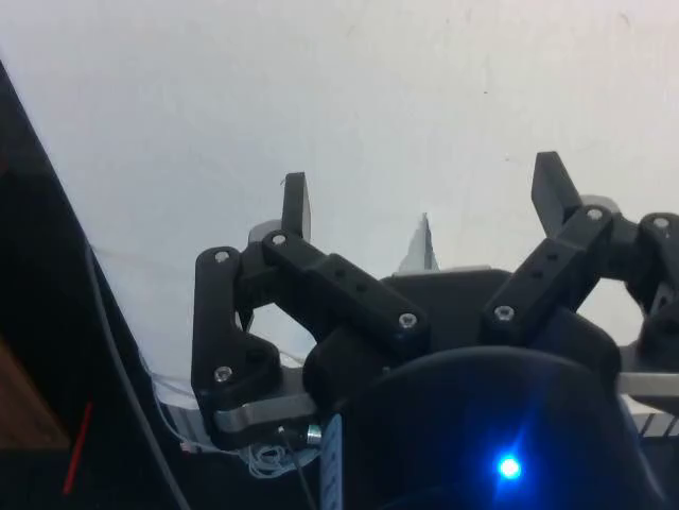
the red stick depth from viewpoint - 1306 millimetres
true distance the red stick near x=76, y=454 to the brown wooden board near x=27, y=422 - 131 millimetres
